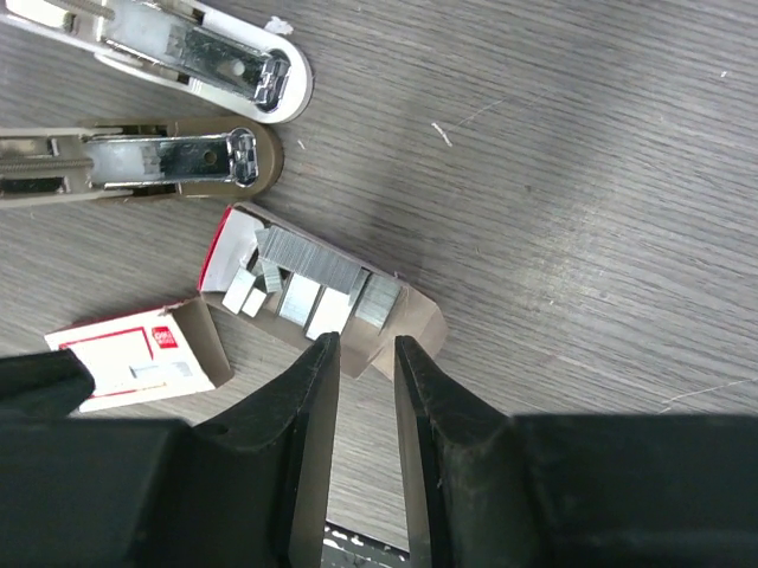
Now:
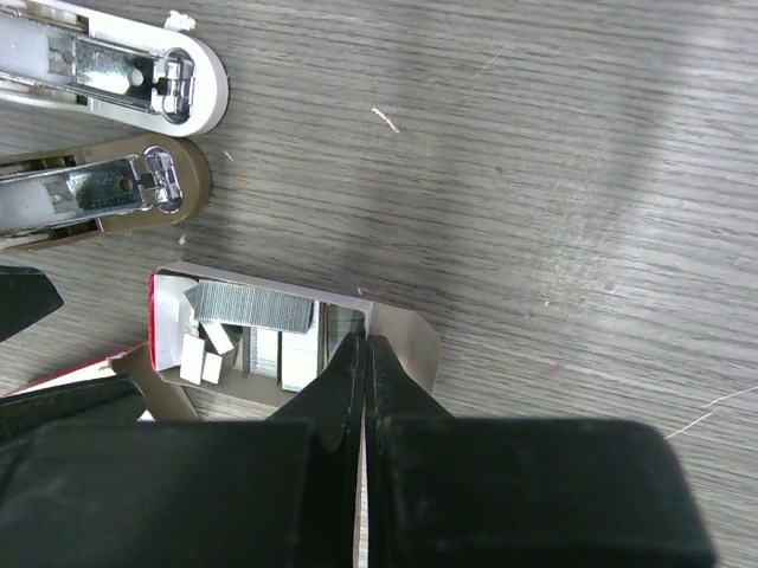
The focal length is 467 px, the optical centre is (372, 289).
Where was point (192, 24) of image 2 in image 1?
[289, 30]
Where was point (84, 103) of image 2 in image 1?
[185, 83]
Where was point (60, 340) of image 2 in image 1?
[113, 287]
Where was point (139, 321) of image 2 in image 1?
[190, 278]
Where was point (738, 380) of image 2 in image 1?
[694, 382]
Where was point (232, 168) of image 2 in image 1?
[303, 156]
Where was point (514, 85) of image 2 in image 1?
[551, 122]
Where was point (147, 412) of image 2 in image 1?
[194, 358]
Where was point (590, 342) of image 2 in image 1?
[582, 339]
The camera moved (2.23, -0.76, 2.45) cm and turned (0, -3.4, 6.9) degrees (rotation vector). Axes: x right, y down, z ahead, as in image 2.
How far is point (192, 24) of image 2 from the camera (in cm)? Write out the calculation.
In image 1: (289, 30)
Lens distortion: small
Without the rotation = (289, 30) rotated by (0, 3.4, -6.9) degrees = (287, 43)
Parallax in x = 287 - 192 = 95 px
Pixels from centre = 287 - 372 = -85 px
Depth = (focal length * move right - pixels from centre * move ahead) / parallax = (467 * 2.23 - (-85) * 2.45) / 95 = (1041.41 - (-208.25)) / 95 = 1249.66 / 95 = 13.2 cm
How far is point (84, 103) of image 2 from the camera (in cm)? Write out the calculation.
In image 1: (185, 83)
Lens distortion: small
Without the rotation = (185, 83) rotated by (0, 3.4, -6.9) degrees = (194, 109)
Parallax in x = 194 - 84 = 110 px
Pixels from centre = 194 - 372 = -178 px
Depth = (focal length * move right - pixels from centre * move ahead) / parallax = (467 * 2.23 - (-178) * 2.45) / 110 = (1041.41 - (-436.1)) / 110 = 1477.51 / 110 = 13.4 cm
